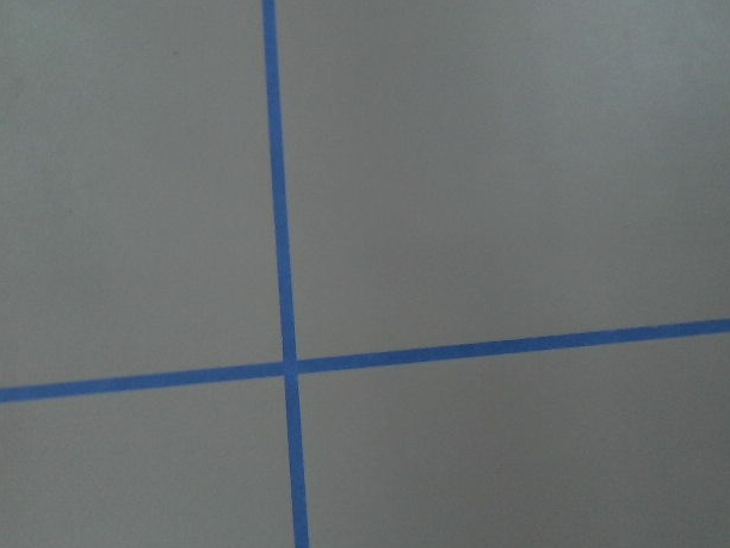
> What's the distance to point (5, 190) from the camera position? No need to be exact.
Roughly 40 cm from the viewpoint.
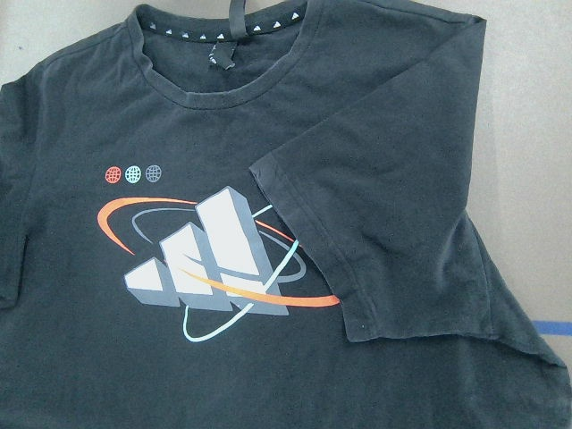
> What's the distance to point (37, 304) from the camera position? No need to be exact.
Roughly 42 cm from the viewpoint.
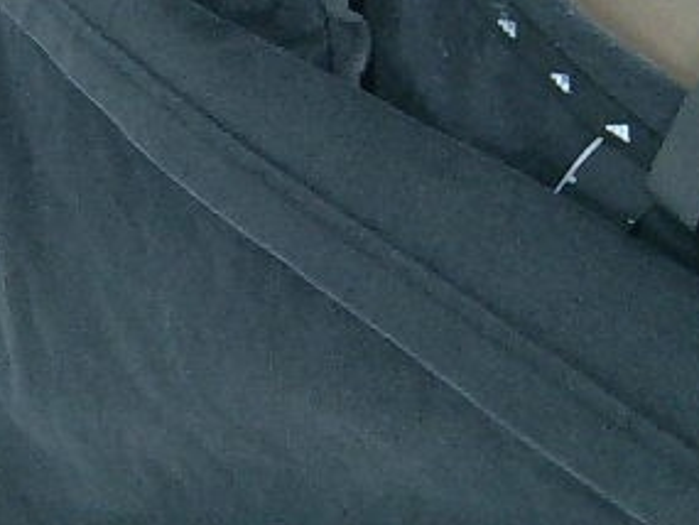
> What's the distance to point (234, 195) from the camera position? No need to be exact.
Roughly 32 cm from the viewpoint.
